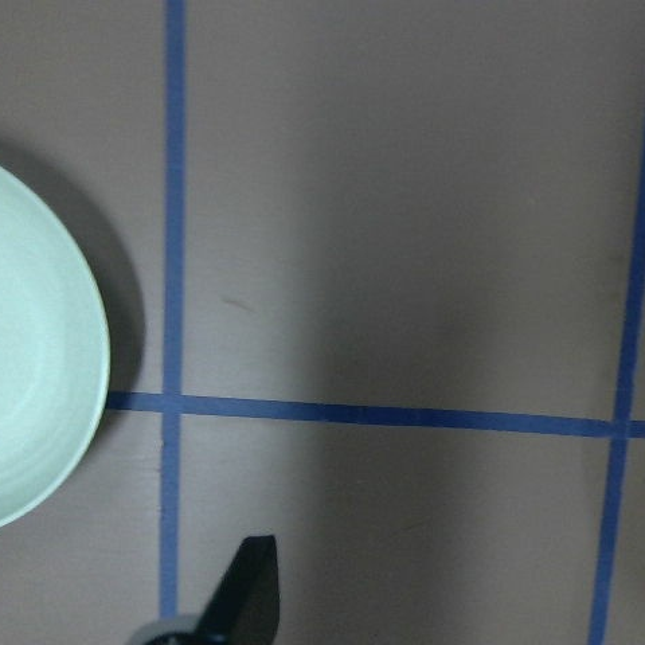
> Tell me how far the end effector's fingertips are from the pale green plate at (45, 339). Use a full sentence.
The separation between the fingertips and the pale green plate measures 26.1 cm.
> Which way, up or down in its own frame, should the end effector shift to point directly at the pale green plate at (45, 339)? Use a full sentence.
For pointing at the pale green plate at (45, 339), the required vertical shift in gripper coordinates is up.
